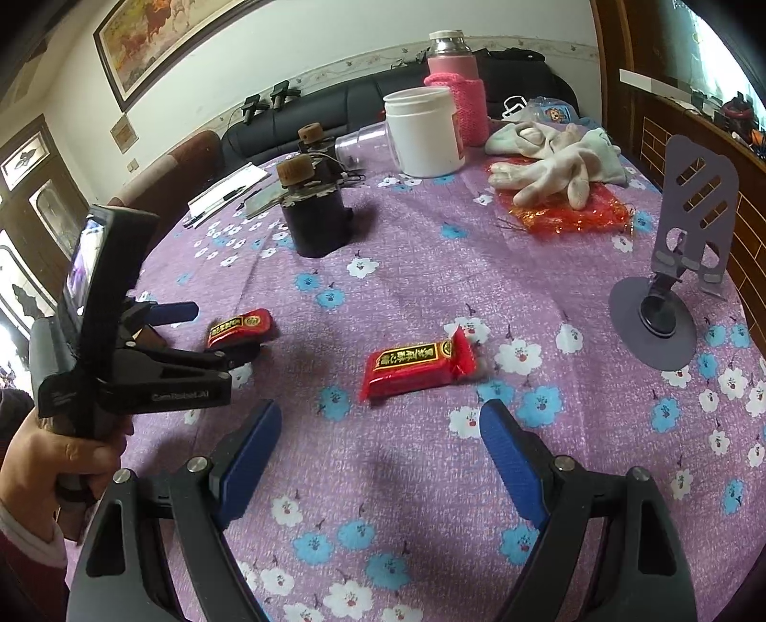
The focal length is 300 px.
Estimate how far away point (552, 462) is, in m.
0.070
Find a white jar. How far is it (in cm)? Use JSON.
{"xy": [421, 117], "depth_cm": 26.2}
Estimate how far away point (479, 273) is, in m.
0.188
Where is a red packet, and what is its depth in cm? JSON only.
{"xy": [400, 370], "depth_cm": 15.7}
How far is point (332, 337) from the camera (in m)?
0.205
